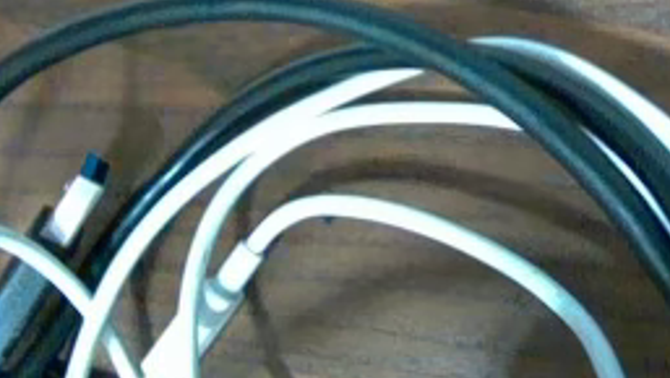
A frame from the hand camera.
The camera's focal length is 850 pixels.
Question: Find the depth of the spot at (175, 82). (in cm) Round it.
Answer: 15 cm

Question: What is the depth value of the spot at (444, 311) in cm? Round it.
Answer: 12 cm

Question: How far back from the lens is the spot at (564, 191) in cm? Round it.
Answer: 11 cm

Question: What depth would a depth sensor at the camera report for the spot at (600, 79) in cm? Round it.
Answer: 10 cm

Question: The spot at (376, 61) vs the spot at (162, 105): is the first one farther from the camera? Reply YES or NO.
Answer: NO

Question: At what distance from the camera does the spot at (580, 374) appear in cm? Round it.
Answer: 11 cm

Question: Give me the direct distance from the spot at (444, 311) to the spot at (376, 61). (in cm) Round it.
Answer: 4 cm

